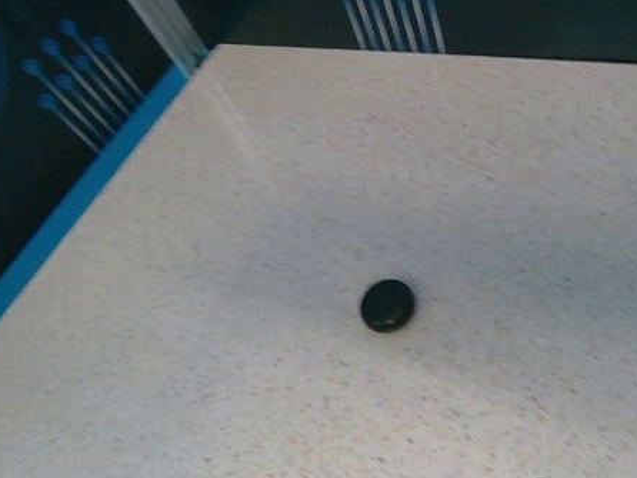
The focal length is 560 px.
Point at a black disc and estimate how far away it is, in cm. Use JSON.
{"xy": [389, 303], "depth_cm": 47.6}
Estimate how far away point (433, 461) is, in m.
0.413
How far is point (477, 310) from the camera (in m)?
0.465
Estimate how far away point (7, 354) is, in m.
0.632
